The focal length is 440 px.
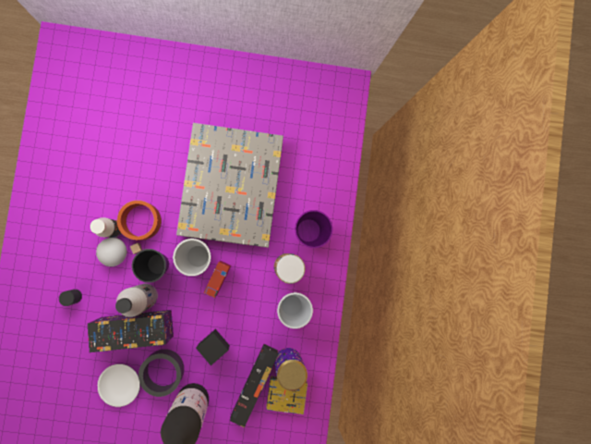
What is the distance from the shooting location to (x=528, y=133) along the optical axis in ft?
2.32

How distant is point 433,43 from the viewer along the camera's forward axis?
5.912 feet

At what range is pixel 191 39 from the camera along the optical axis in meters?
1.06

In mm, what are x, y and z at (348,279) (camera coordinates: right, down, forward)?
(204, 224, 1713)

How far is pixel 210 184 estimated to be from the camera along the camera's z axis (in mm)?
1016

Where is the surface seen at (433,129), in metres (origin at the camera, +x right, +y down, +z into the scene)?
(0.344, -0.230, 1.115)

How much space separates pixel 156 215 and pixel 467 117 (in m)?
0.71

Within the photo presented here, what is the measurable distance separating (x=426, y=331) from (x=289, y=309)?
0.32 metres

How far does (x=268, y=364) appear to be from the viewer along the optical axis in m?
1.01

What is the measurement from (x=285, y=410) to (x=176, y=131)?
0.72 m

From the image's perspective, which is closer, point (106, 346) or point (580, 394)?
point (106, 346)

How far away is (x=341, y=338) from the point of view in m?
1.70

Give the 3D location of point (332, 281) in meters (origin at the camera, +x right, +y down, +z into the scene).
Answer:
(0.091, 0.147, 1.084)

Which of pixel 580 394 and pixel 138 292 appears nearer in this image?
pixel 138 292

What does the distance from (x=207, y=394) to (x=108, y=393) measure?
9.12 inches

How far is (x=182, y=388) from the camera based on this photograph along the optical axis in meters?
1.02

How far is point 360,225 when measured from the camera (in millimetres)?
1730

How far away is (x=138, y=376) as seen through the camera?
982 millimetres

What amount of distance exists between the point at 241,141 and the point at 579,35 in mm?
1645

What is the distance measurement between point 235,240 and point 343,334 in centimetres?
85.1
